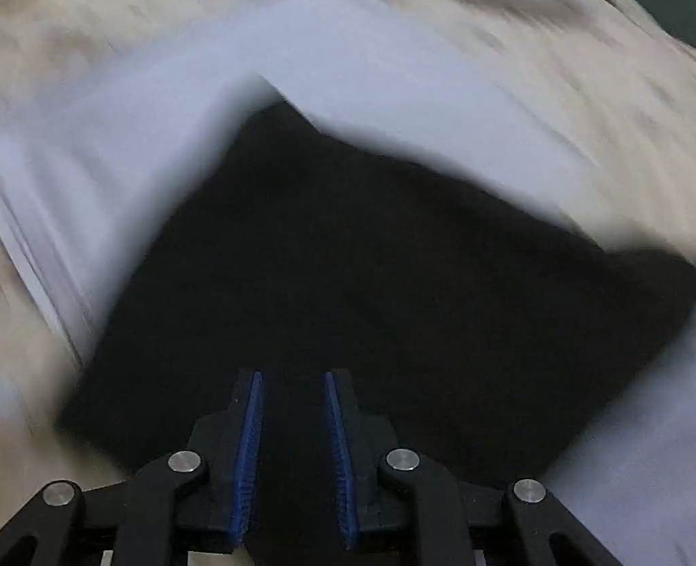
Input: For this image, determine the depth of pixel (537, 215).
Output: Roughly 25.1 cm from the viewpoint.
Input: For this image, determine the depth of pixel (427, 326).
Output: Roughly 19.8 cm from the viewpoint.
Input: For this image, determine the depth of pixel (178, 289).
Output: Roughly 17.7 cm from the viewpoint.
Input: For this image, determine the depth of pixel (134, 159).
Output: Roughly 20.7 cm from the viewpoint.
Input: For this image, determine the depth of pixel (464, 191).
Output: Roughly 24.1 cm from the viewpoint.
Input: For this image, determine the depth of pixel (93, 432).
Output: Roughly 14.1 cm from the viewpoint.
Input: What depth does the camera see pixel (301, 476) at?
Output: Somewhere near 15.5 cm.
